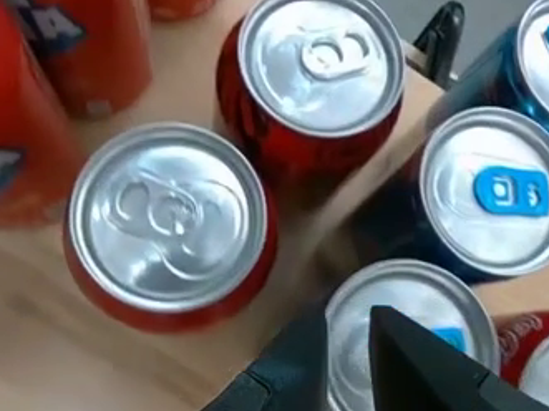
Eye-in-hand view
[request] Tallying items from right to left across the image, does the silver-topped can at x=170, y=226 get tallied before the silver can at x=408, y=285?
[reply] No
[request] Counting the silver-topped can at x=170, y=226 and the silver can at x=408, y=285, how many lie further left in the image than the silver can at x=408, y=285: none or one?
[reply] One
